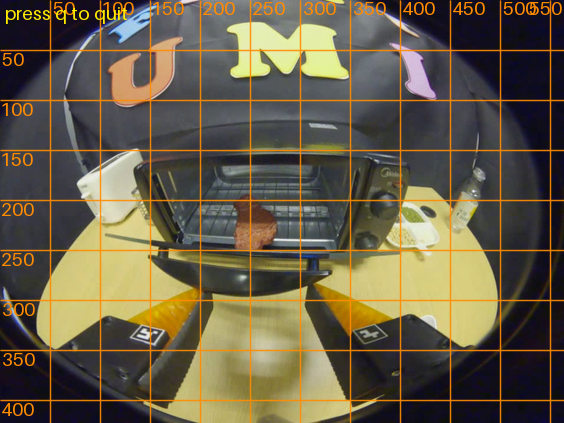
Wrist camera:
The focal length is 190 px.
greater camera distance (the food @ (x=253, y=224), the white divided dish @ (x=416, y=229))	the white divided dish
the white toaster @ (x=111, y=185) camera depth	32.1 centimeters
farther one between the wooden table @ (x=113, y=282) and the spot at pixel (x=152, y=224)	the spot at pixel (x=152, y=224)
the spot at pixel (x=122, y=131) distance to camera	42.1 centimeters
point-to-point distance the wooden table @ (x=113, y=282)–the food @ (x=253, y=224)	29.4 centimeters
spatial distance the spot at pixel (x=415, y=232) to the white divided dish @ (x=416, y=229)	1.2 centimeters
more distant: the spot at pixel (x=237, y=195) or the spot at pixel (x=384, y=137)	the spot at pixel (x=384, y=137)
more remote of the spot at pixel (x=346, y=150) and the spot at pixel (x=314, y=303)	the spot at pixel (x=346, y=150)
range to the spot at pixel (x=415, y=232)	33.3 centimeters
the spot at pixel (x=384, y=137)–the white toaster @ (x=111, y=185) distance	81.6 centimeters
